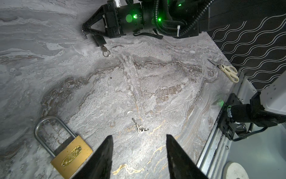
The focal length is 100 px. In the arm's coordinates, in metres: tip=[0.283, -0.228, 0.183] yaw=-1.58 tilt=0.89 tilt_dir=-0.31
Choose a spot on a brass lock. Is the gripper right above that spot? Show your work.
Brass lock: pixel (72, 155)
Going straight down, the gripper lands at: (115, 131)
Error right in the picture: about -0.082 m
Error up in the picture: about -0.036 m
Picture right, in the arm's axes = (cos(yaw), sin(yaw)) = (cos(-1.58), sin(-1.58)) = (-0.009, -1.000)
Picture up, in the arm's axes = (-sin(yaw), cos(yaw)) = (1.000, -0.009)
Move = error right * picture right + error up * picture up = -0.082 * (-0.009, -1.000) + (-0.036) * (1.000, -0.009) = (-0.035, 0.082) m
New position = tip + move = (0.283, -0.228) + (-0.035, 0.082) = (0.248, -0.146) m
Distance to move = sqrt((-0.035)^2 + 0.082^2) = 0.089 m
Lined up (within 0.02 m)? 0.089 >= 0.02, so no
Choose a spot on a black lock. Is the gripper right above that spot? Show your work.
Black lock: pixel (99, 40)
Going straight down, the gripper lands at: (115, 131)
Error right in the picture: about -0.067 m
Error up in the picture: about 0.228 m
Picture right, in the arm's axes = (cos(yaw), sin(yaw)) = (cos(-1.58), sin(-1.58)) = (-0.009, -1.000)
Picture up, in the arm's axes = (-sin(yaw), cos(yaw)) = (1.000, -0.009)
Move = error right * picture right + error up * picture up = -0.067 * (-0.009, -1.000) + 0.228 * (1.000, -0.009) = (0.229, 0.065) m
New position = tip + move = (0.283, -0.228) + (0.229, 0.065) = (0.512, -0.163) m
Distance to move = sqrt(0.229^2 + 0.065^2) = 0.238 m
Lined up (within 0.02 m)? 0.238 >= 0.02, so no
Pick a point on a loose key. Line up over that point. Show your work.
Loose key: pixel (139, 127)
Going straight down, the gripper lands at: (115, 131)
Error right in the picture: about 0.062 m
Error up in the picture: about 0.010 m
Picture right, in the arm's axes = (cos(yaw), sin(yaw)) = (cos(-1.58), sin(-1.58)) = (-0.009, -1.000)
Picture up, in the arm's axes = (-sin(yaw), cos(yaw)) = (1.000, -0.009)
Move = error right * picture right + error up * picture up = 0.062 * (-0.009, -1.000) + 0.010 * (1.000, -0.009) = (0.009, -0.062) m
New position = tip + move = (0.283, -0.228) + (0.009, -0.062) = (0.292, -0.290) m
Distance to move = sqrt(0.009^2 + (-0.062)^2) = 0.063 m
Lined up before the move (within 0.02 m)? 0.063 >= 0.02, so no
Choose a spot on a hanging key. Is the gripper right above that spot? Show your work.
Hanging key: pixel (105, 50)
Going straight down, the gripper lands at: (115, 131)
Error right in the picture: about -0.048 m
Error up in the picture: about 0.212 m
Picture right, in the arm's axes = (cos(yaw), sin(yaw)) = (cos(-1.58), sin(-1.58)) = (-0.009, -1.000)
Picture up, in the arm's axes = (-sin(yaw), cos(yaw)) = (1.000, -0.009)
Move = error right * picture right + error up * picture up = -0.048 * (-0.009, -1.000) + 0.212 * (1.000, -0.009) = (0.212, 0.046) m
New position = tip + move = (0.283, -0.228) + (0.212, 0.046) = (0.495, -0.182) m
Distance to move = sqrt(0.212^2 + 0.046^2) = 0.217 m
Lined up (within 0.02 m)? 0.217 >= 0.02, so no
